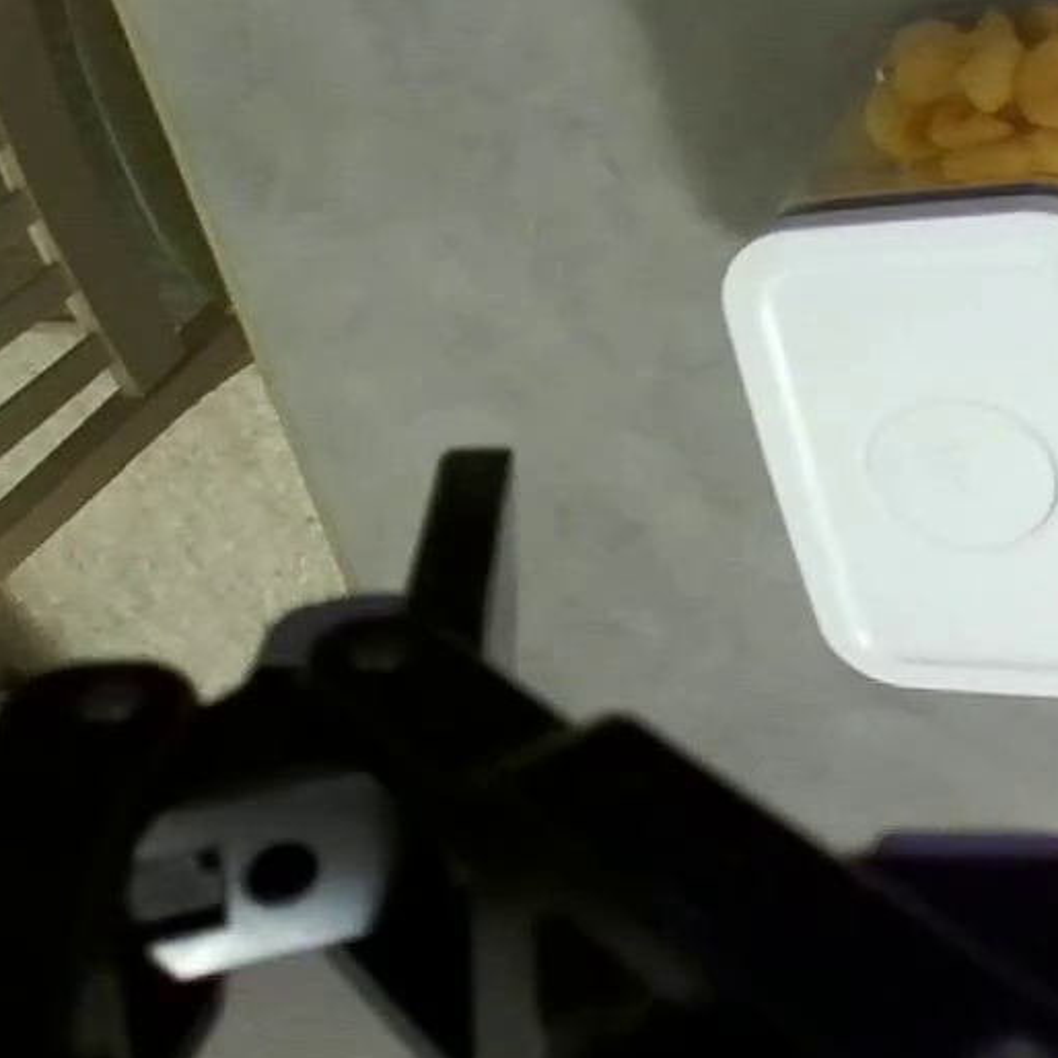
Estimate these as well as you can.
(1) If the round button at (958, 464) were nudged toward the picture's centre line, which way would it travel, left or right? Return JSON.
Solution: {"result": "left"}
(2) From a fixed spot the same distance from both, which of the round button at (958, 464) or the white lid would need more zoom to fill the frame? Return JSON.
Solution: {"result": "the round button"}
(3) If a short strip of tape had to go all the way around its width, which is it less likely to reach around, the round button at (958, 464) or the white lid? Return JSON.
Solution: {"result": "the white lid"}
